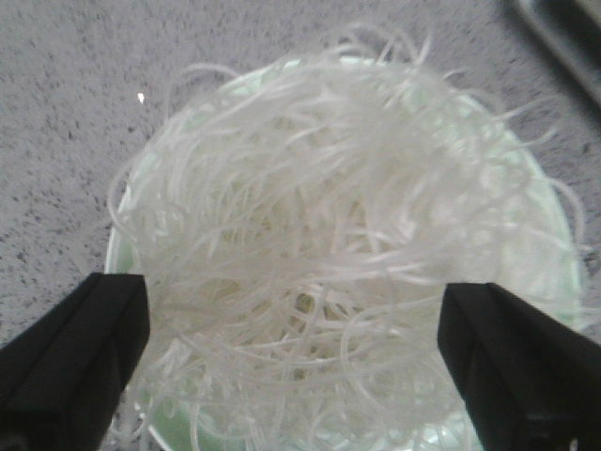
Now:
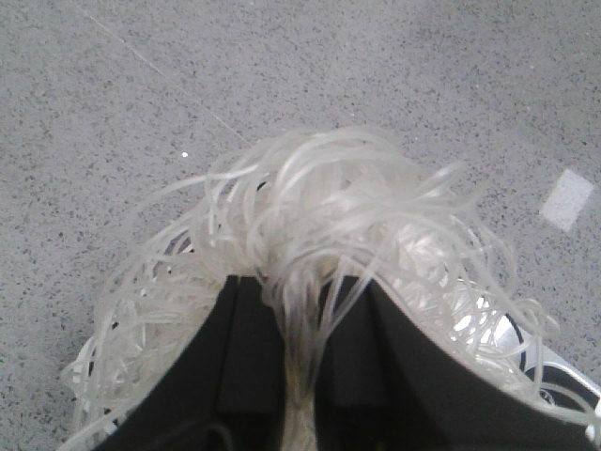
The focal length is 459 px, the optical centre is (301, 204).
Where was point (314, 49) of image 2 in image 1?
out of view
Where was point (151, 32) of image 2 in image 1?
out of view
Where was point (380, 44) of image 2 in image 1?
out of view
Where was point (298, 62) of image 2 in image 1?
out of view
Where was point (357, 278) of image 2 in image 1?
moved
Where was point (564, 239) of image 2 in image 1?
out of view
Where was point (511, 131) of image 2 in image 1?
out of view
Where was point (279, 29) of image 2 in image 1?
out of view
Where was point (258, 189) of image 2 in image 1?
moved
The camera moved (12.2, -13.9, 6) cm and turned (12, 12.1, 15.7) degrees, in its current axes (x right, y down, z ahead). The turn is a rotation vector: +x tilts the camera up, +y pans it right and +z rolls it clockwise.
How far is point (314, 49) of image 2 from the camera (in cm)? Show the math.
In image 1: out of view, so can't triangulate
Depth by eye ≈ 31.9 cm
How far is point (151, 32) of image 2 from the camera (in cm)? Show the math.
In image 1: out of view, so can't triangulate
Depth by eye ≈ 30.9 cm
